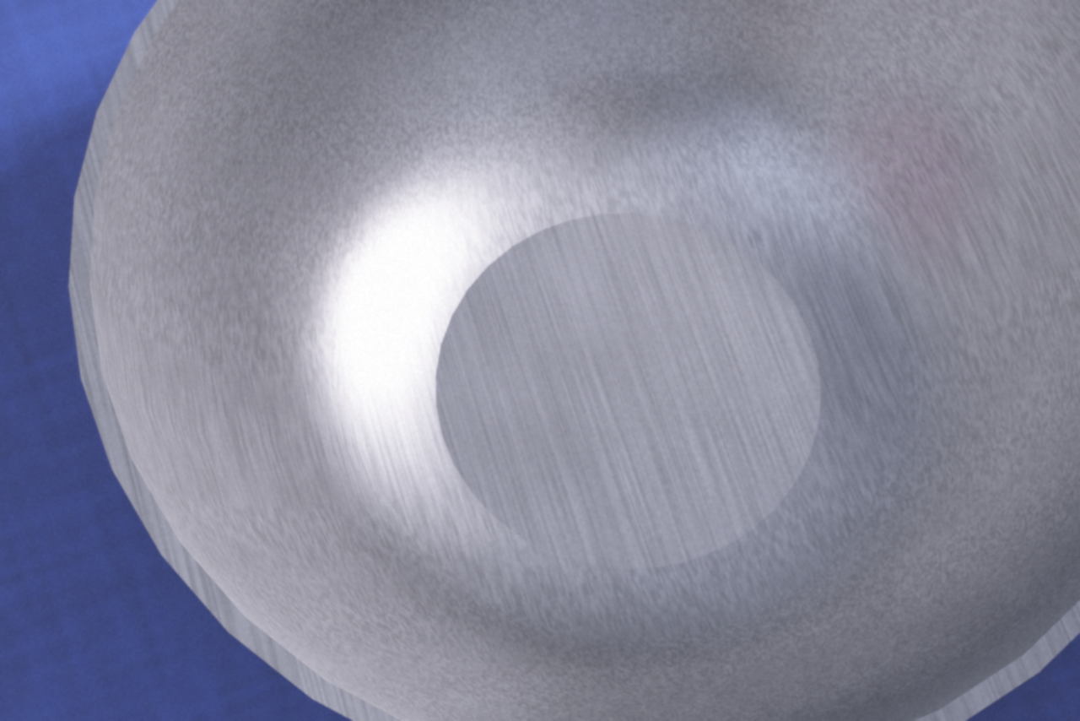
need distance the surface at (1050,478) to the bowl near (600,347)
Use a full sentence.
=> The 3D distance between the surface at (1050,478) and the bowl near (600,347) comes to 3.3 inches.
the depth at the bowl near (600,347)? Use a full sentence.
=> In camera coordinates, the bowl near (600,347) has a depth of 13.8 inches.
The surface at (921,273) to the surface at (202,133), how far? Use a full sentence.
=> The actual distance between the surface at (921,273) and the surface at (202,133) is close to 5.0 inches.
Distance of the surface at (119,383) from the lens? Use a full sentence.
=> The surface at (119,383) lies at roughly 11.4 inches from the camera.
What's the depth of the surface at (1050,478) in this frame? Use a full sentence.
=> The surface at (1050,478) is at a depth of 12.2 inches.
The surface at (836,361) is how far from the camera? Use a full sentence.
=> The camera sees the surface at (836,361) at a depth of 13.7 inches.
